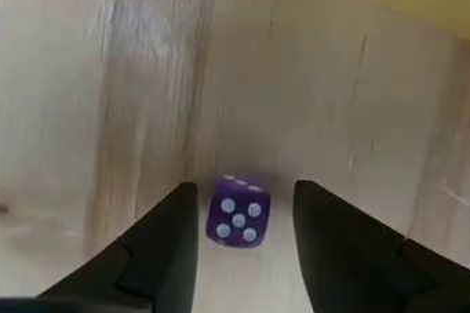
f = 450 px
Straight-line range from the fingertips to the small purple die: 0.004 metres.
